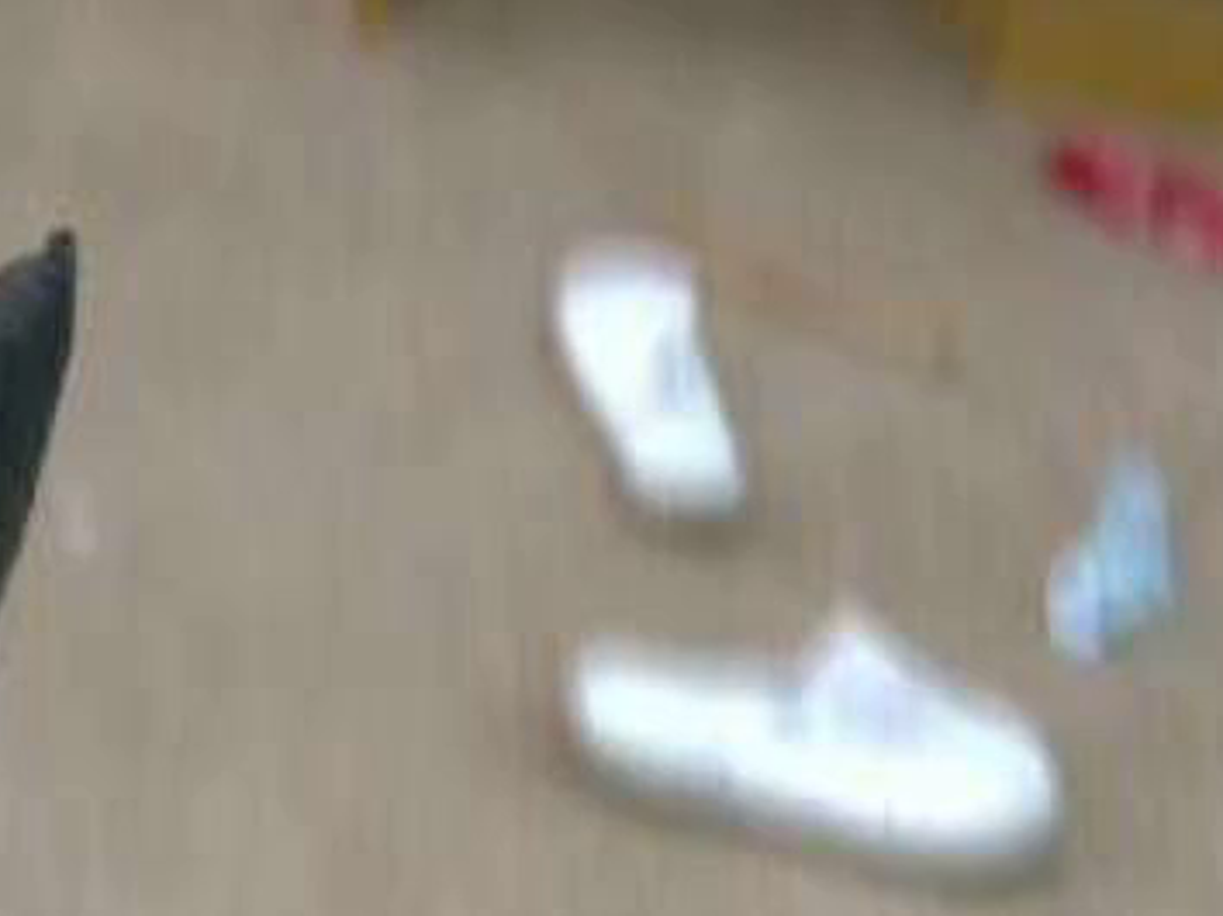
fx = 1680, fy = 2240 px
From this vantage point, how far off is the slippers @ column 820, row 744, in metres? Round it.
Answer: That's 0.89 metres.
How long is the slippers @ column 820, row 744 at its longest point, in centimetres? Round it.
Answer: About 27 centimetres, I think.
